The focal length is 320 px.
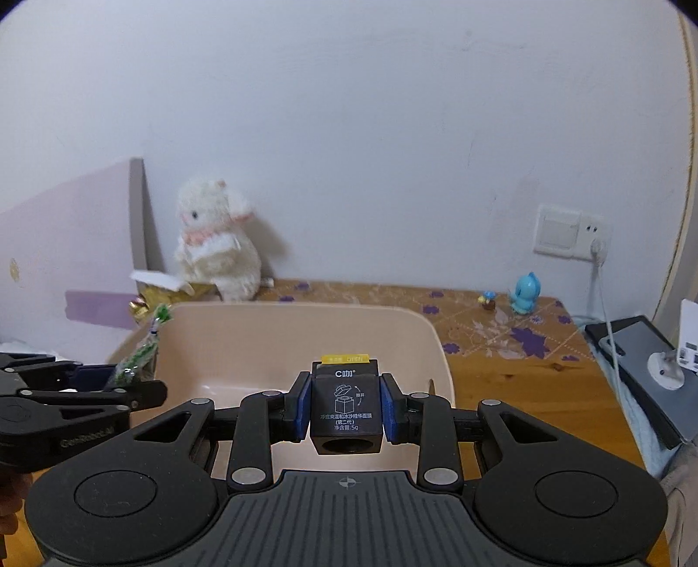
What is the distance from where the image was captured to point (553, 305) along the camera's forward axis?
1.779ft

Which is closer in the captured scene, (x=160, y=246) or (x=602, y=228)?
(x=602, y=228)

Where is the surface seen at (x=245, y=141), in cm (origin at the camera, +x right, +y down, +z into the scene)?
(-18.9, -30.2, 52.1)

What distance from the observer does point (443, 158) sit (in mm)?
489

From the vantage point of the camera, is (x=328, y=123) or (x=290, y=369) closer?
(x=290, y=369)

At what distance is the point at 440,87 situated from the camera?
0.426 meters

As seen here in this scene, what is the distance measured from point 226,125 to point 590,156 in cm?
67.5

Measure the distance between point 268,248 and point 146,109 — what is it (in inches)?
16.74

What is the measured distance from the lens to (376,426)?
0.395 feet

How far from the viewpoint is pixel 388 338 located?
13.02 inches

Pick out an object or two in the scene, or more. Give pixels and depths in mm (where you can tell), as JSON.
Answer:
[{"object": "tablet", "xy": [632, 362]}, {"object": "tabletop", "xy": [501, 344], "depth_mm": 452}, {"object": "black box", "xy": [346, 410], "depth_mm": 125}]

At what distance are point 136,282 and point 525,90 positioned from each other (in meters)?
0.843

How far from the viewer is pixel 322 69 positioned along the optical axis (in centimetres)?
43.7

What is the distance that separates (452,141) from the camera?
472mm

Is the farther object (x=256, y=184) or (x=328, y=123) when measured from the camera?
(x=256, y=184)

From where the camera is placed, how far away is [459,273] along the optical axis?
59.0 cm

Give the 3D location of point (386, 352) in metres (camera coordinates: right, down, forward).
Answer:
(0.039, 0.048, 0.339)

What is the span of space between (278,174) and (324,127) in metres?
0.122
